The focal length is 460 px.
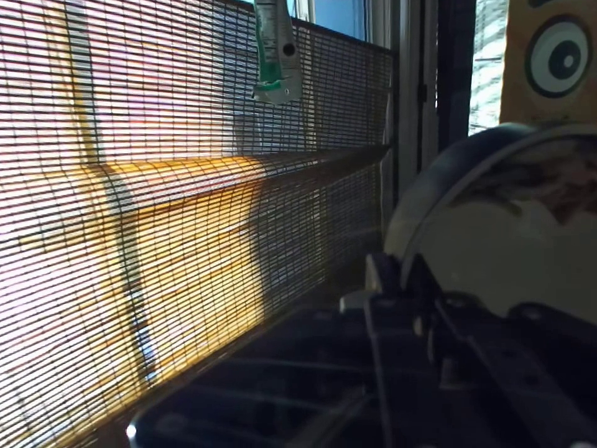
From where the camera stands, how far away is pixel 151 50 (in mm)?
1308

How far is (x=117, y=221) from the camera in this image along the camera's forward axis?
4.193 ft

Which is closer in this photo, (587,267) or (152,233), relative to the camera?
(587,267)

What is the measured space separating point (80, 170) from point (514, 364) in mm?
1300

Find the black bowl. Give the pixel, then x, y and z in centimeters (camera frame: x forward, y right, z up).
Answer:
(536,261), at (20.5, 10.9, -1.7)

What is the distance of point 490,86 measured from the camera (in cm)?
42.2

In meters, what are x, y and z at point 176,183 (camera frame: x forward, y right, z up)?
(1.383, -0.365, 0.120)

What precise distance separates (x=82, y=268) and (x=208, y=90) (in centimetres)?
65.2

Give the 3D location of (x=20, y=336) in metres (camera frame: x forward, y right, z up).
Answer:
(1.126, -0.670, -0.273)

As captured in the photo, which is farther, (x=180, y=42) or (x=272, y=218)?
(x=272, y=218)

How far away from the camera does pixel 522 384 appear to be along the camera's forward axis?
3.35 inches

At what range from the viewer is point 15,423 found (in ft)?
3.679

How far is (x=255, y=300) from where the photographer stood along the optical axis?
1.682 m

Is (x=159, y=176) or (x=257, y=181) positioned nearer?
(x=159, y=176)

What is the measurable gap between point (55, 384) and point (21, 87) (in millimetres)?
739

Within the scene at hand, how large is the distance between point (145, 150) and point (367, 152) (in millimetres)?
1068

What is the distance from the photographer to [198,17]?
139.5 centimetres

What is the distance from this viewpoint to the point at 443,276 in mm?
205
